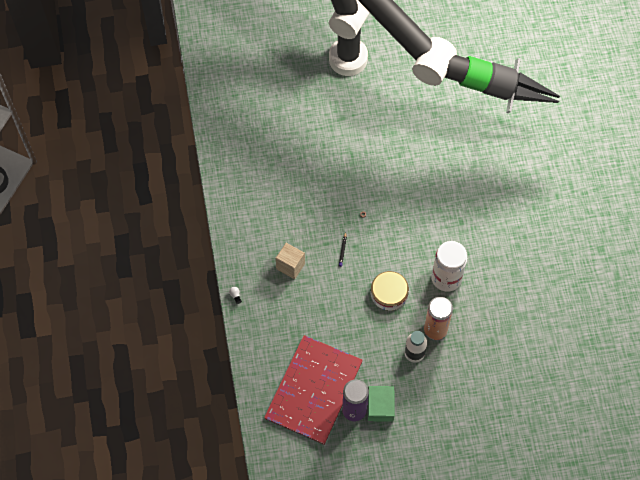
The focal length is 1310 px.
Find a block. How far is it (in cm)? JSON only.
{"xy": [290, 261], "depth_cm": 292.2}
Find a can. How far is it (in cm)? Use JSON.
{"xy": [355, 400], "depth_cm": 271.5}
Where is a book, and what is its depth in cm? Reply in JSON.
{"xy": [313, 389], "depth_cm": 285.3}
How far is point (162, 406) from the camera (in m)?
3.780
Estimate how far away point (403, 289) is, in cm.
292.6
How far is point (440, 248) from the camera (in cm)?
286.0
